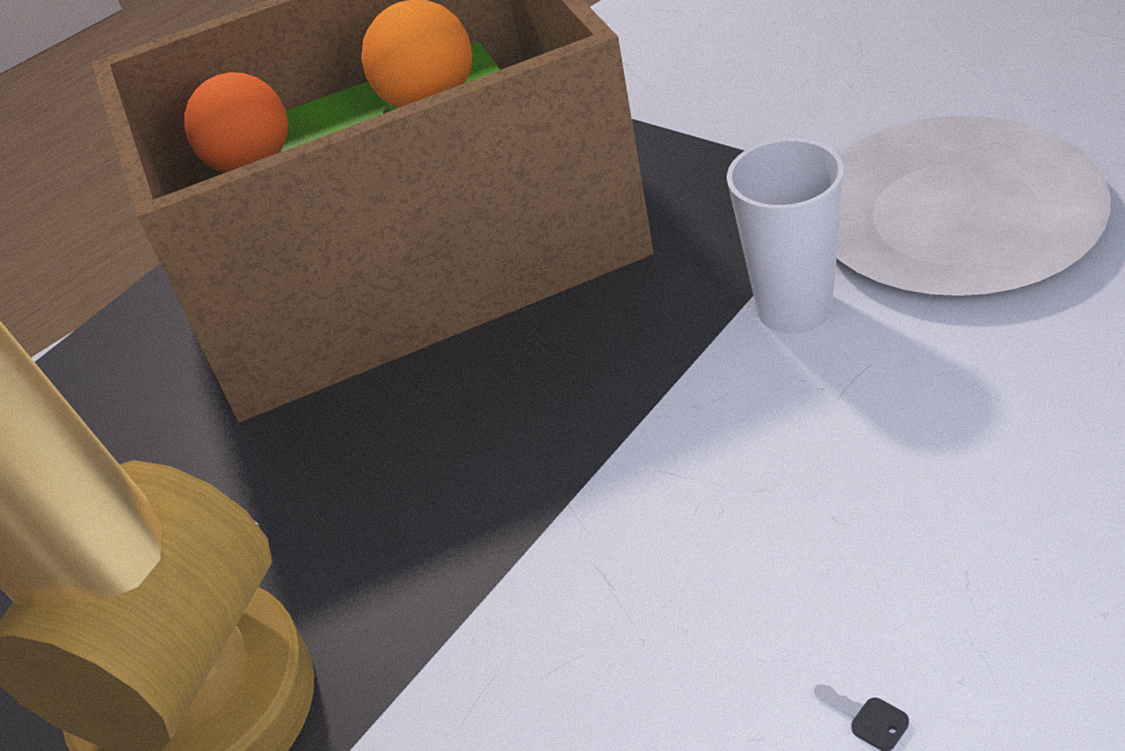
Prompt: Give me the depth of the plate. Answer in mm. Tell me briefly.
Response: About 902 mm from the camera.

Prompt: Give me the depth of the key. Answer in mm. Tell me briefly.
Response: About 649 mm from the camera.

Prompt: Give me the depth of the cup. Answer in mm. Tell me briefly.
Response: About 783 mm from the camera.

Prompt: What would you say the width of the cup is, in mm? Tell me briefly.
Response: roughly 59 mm

Prompt: Could you tell me how long the cup is in the real world, in mm? Tell me briefly.
Response: About 119 mm.

